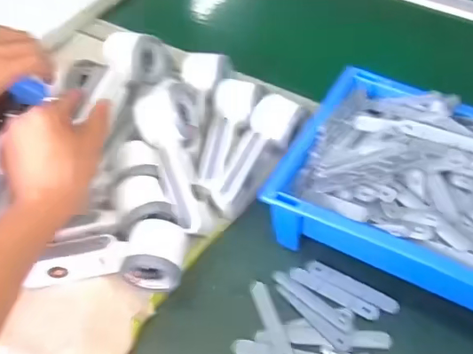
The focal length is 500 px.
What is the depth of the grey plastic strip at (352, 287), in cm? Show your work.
Edges: (308, 262), (398, 311)
Real span ≈ 10.4 cm
Span in the image = √((398 − 308)² + (311 − 262)²) = 102 px
Depth = focal length × real span / span in the image = 500 × 10.4 / 102 = 51.0 cm
